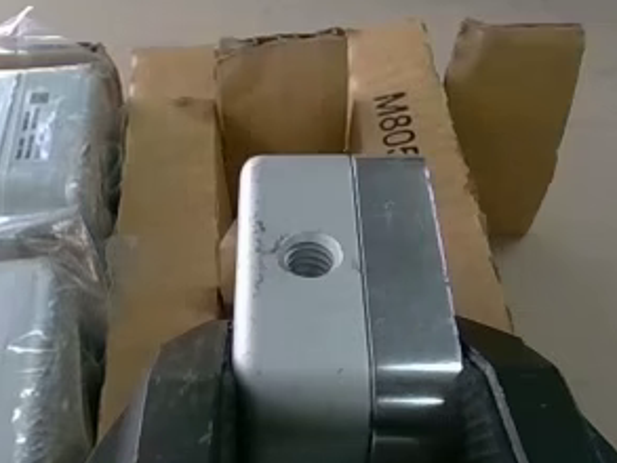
Operator: Could you estimate how far the point at (x=508, y=232) is from the camera? Reply in plain English.
Robot: The point at (x=508, y=232) sits about 18.7 centimeters away.
Operator: Would you say the point at (x=272, y=381) is behind the point at (x=97, y=55), depth-wise, from the camera's view? True or false?
Robot: false
Operator: At what distance from the camera does the point at (x=129, y=346) appear? Reply in plain English.
Robot: Approximately 12.0 centimeters.
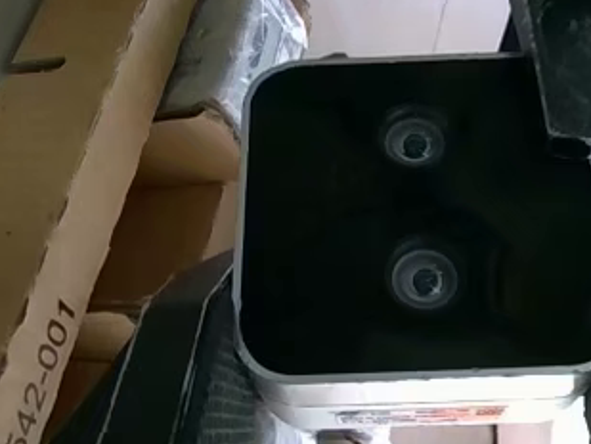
Operator: Could you estimate how far the point at (x=582, y=265) is from the camera? Reply in plain English.
Robot: The point at (x=582, y=265) sits about 8.3 centimeters away.
Operator: Would you say the point at (x=264, y=263) is behind the point at (x=14, y=437), depth-wise, from the camera's view? True or false?
Robot: false
Operator: At what distance from the camera does the point at (x=259, y=50) appear? Reply in plain English.
Robot: Approximately 15.1 centimeters.
